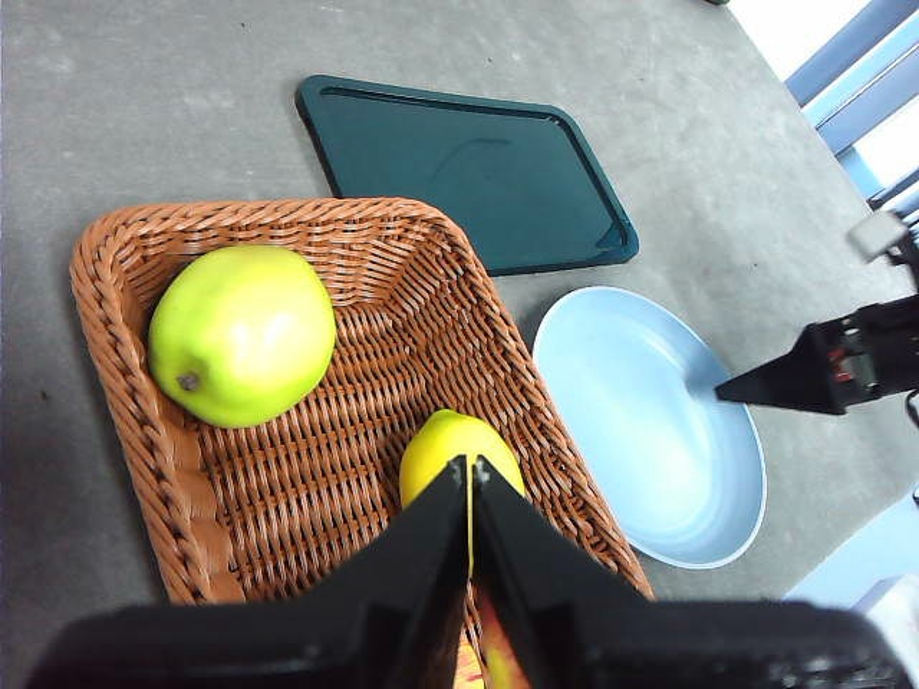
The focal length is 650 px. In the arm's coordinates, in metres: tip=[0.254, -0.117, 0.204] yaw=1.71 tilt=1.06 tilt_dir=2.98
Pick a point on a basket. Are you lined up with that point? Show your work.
Basket: at (330, 474)
Spot straight below the gripper: (250, 654)
Gap right in the image: about 0.019 m
Gap up in the image: about 0.079 m
Image right, in the arm's axes = (cos(yaw), sin(yaw)) = (cos(1.71), sin(1.71)) = (-0.139, 0.990)
Image up, in the arm's axes = (-sin(yaw), cos(yaw)) = (-0.990, -0.139)
Move = gap right * image right + gap up * image up = 0.019 * (-0.139, 0.990) + 0.079 * (-0.990, -0.139) = (-0.081, 0.008) m
Goal = tip + move = (0.254, -0.117) + (-0.081, 0.008) = (0.173, -0.109) m
Length of the move = sqrt((-0.081)^2 + 0.008^2) = 0.081 m
Lined up (within 0.02 m)? 0.081 >= 0.02, so no
